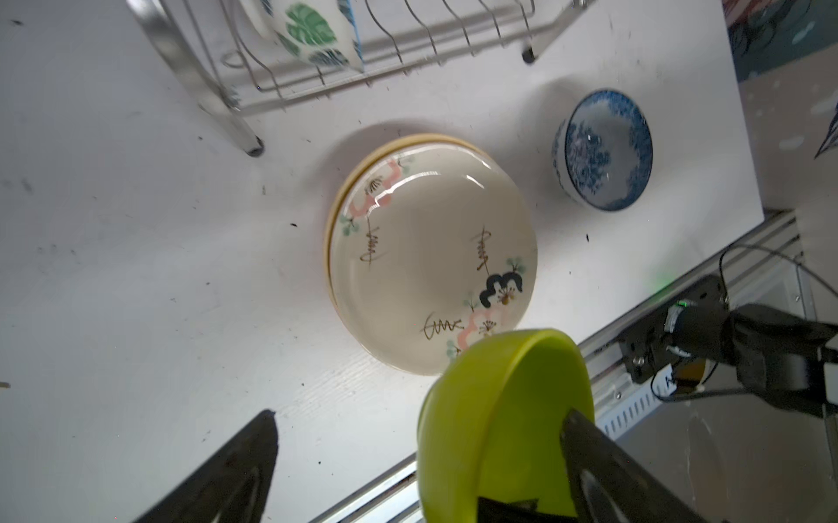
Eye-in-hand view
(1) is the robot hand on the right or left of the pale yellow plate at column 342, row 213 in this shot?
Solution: right
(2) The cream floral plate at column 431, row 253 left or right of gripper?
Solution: right
